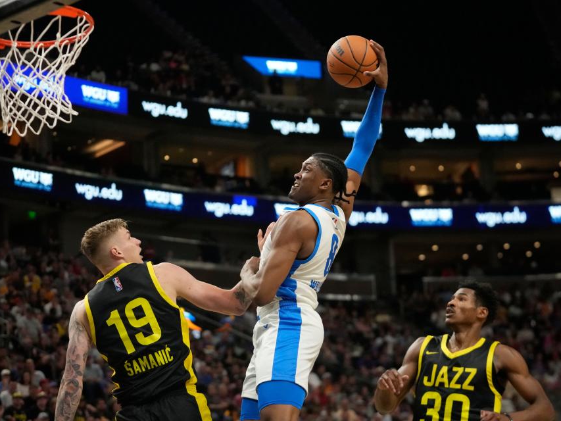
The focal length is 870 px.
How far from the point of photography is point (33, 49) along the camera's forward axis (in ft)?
26.9

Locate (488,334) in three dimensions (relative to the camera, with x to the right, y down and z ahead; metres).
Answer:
(4.80, 2.86, 20.12)

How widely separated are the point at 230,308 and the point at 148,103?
1956 centimetres

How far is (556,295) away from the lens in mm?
24665

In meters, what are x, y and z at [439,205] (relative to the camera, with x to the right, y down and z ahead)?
(4.95, -0.15, 27.07)

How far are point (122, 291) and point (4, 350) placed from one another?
7.64 m

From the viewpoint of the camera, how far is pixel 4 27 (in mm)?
6341

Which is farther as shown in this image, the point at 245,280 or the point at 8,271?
the point at 8,271

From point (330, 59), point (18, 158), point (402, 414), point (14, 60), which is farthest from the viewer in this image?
point (18, 158)

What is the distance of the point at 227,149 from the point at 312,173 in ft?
75.9

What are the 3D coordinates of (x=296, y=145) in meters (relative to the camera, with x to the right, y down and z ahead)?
(0.53, -2.11, 28.01)

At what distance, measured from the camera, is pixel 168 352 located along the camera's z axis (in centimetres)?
439

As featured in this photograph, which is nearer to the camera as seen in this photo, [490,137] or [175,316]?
[175,316]

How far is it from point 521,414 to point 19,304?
9.92m

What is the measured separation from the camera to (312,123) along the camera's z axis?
26.4m

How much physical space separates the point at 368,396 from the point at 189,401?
11923mm

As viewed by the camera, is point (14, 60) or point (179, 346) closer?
point (179, 346)

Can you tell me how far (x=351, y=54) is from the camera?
218 inches

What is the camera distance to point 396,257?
101ft

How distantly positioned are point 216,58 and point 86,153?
5.66m

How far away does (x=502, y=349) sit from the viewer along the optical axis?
210 inches

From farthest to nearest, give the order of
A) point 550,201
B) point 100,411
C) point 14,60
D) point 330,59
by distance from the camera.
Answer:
point 550,201 → point 100,411 → point 14,60 → point 330,59

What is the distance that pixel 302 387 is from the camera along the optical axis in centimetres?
435
